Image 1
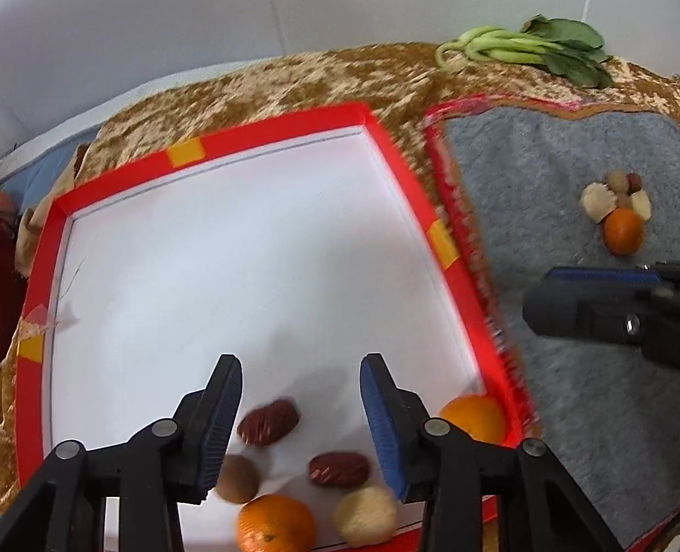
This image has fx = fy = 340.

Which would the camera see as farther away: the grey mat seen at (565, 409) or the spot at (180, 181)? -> the spot at (180, 181)
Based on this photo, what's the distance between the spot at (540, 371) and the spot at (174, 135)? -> approximately 31.9 centimetres
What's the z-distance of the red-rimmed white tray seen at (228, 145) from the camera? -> approximately 22.3 centimetres
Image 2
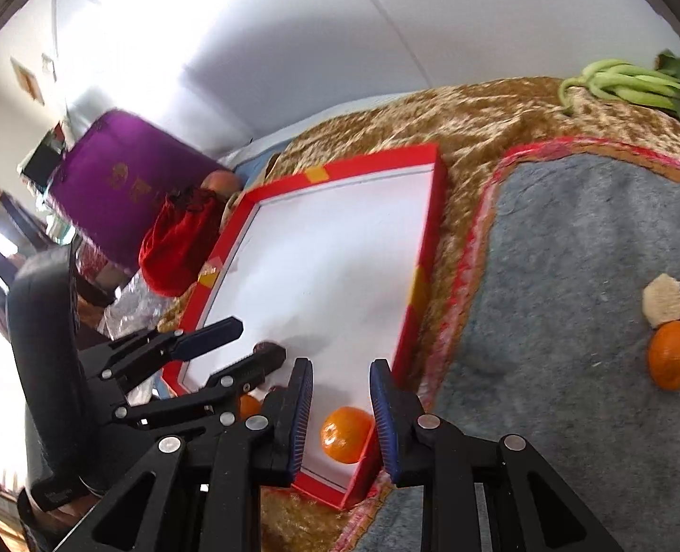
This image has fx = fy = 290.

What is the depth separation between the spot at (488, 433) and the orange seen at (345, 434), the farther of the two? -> approximately 2.3 centimetres
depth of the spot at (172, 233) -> approximately 34.9 centimetres
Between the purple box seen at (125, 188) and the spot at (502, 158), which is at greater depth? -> the purple box seen at (125, 188)
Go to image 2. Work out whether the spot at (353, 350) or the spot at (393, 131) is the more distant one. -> the spot at (393, 131)
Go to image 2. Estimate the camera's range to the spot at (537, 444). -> approximately 10.1 centimetres
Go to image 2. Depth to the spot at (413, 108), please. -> approximately 27.9 centimetres
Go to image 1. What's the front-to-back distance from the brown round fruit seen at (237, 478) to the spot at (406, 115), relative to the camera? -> approximately 12.1 centimetres
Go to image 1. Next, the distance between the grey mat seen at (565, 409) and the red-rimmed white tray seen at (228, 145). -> approximately 27.0 centimetres
